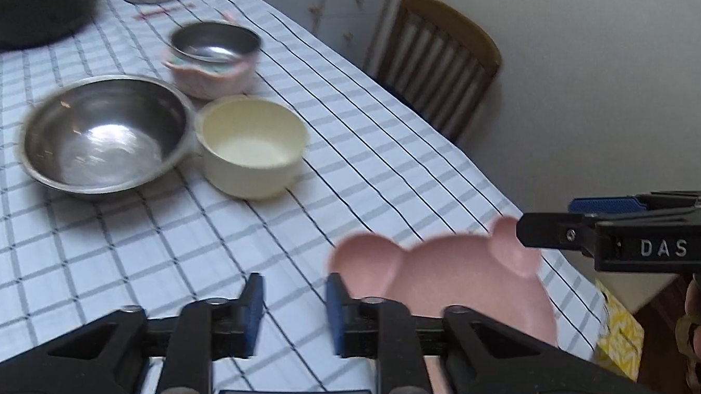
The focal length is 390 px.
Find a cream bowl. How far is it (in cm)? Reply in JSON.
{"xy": [254, 141], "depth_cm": 42.3}
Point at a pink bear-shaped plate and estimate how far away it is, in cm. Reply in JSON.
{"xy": [488, 275], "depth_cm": 33.3}
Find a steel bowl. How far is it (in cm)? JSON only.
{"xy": [214, 42], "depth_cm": 50.5}
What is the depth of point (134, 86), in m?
0.406
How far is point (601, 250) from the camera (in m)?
0.136
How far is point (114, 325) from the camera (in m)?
0.083
